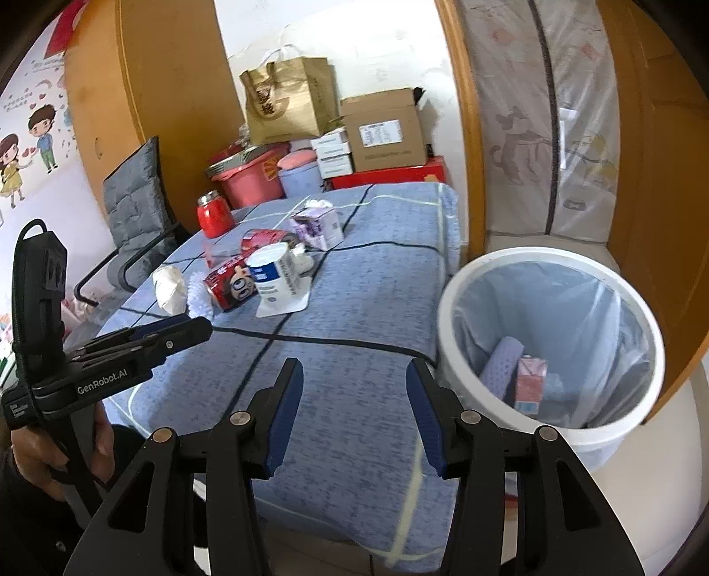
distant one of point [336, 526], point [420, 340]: point [420, 340]
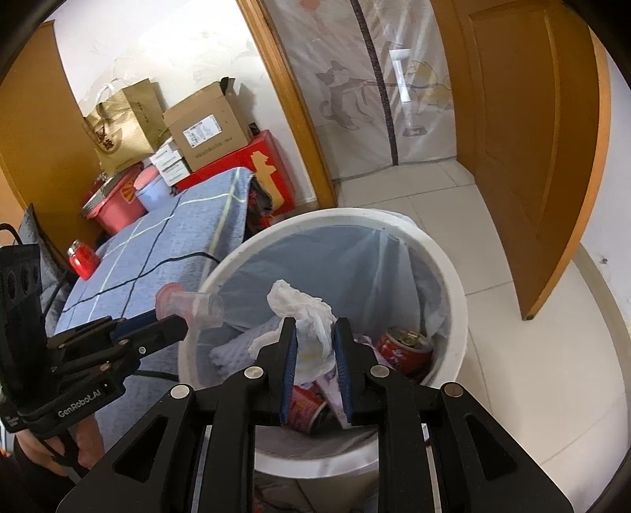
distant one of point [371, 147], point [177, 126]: point [371, 147]
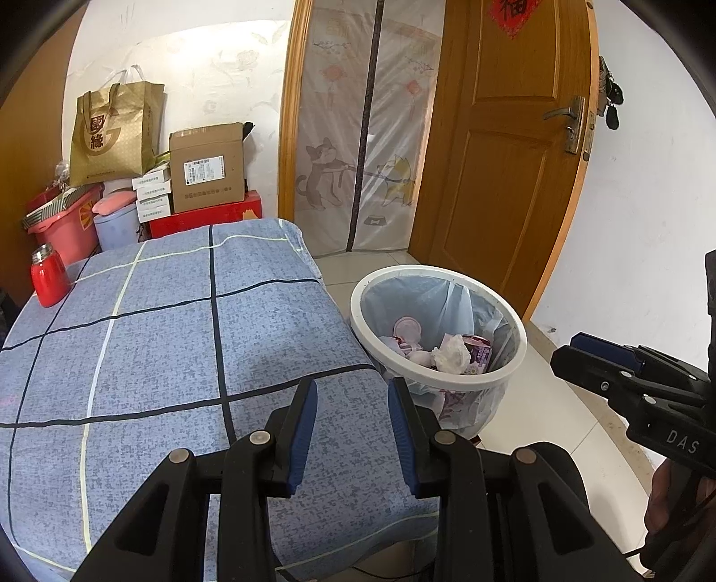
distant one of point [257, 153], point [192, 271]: point [257, 153]
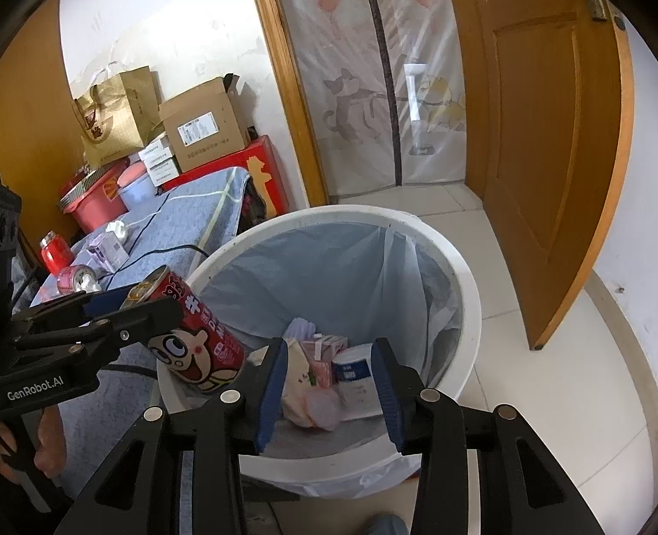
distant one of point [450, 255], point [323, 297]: point [323, 297]
